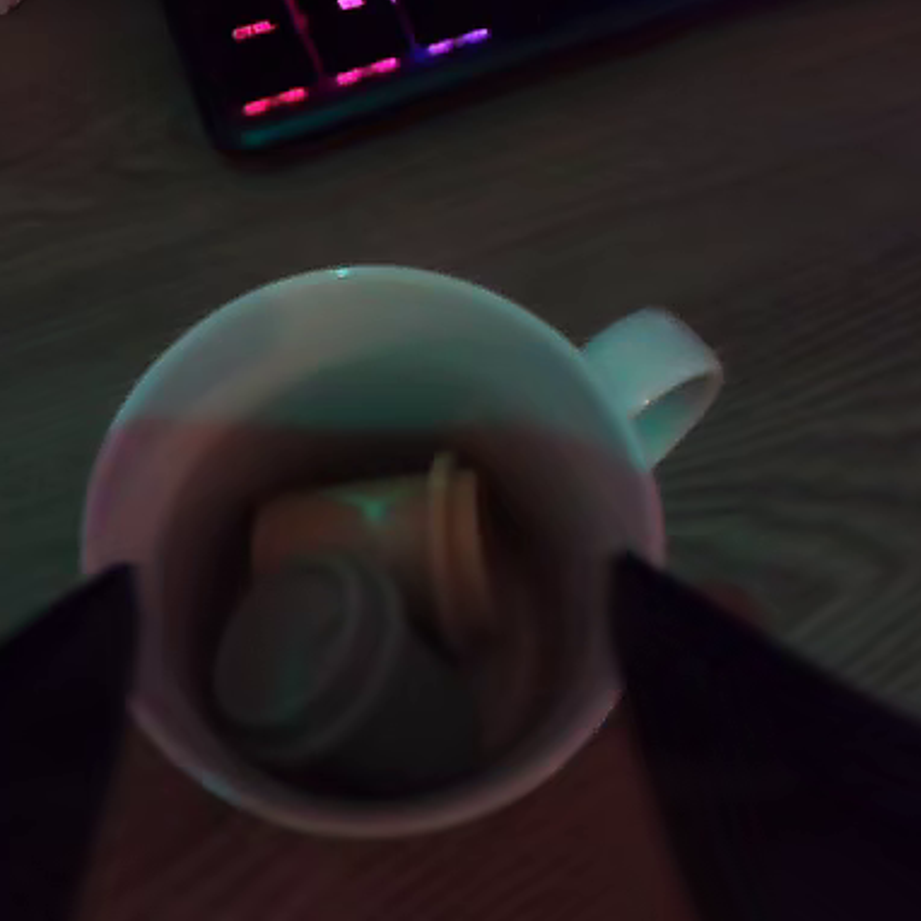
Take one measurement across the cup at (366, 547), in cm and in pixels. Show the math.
Physical size ~ 8.1 cm
Endpoints: (277, 820), (455, 280)
Size in the image = sqrt((455 - 277)**2 + (820 - 280)**2) = 569 px
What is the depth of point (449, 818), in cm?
13.2
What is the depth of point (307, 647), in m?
0.172
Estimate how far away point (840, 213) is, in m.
0.261
